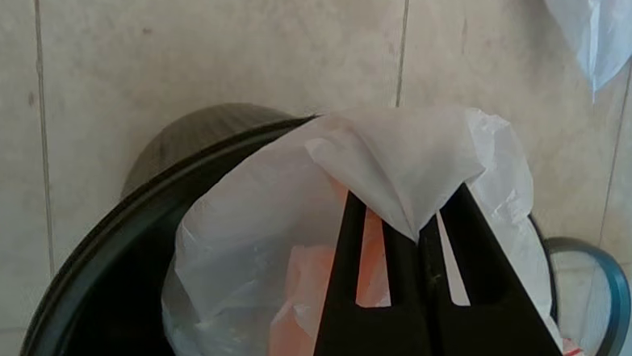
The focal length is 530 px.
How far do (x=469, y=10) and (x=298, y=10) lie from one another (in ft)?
0.577

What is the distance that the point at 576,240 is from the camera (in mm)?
625

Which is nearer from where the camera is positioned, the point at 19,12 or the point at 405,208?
the point at 405,208

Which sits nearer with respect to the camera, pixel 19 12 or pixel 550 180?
pixel 19 12

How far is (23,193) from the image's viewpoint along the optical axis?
0.434 meters

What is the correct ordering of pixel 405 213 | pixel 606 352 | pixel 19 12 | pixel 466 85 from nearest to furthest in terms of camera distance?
pixel 405 213 → pixel 19 12 → pixel 466 85 → pixel 606 352

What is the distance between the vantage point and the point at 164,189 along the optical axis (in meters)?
0.180

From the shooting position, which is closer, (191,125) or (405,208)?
(405,208)

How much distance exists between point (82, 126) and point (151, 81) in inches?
2.50

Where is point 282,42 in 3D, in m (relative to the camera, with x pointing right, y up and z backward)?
(-0.030, 0.119, -0.468)

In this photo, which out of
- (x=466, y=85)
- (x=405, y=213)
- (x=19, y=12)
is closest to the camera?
(x=405, y=213)

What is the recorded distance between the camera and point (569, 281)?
649mm

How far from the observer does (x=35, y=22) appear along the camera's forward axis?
406 millimetres

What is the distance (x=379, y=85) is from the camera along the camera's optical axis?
50.8 centimetres

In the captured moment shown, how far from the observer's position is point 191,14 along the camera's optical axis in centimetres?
43.8

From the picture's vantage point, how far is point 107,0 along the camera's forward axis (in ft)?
1.371

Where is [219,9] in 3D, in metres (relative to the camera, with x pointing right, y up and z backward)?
(-0.080, 0.140, -0.444)

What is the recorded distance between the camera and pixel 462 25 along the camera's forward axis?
516mm

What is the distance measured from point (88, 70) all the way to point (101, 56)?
15 mm

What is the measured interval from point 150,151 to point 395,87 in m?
0.233

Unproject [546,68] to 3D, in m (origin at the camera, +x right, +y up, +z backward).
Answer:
(0.250, 0.120, -0.557)

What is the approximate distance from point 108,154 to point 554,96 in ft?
1.502

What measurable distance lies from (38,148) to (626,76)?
612 mm
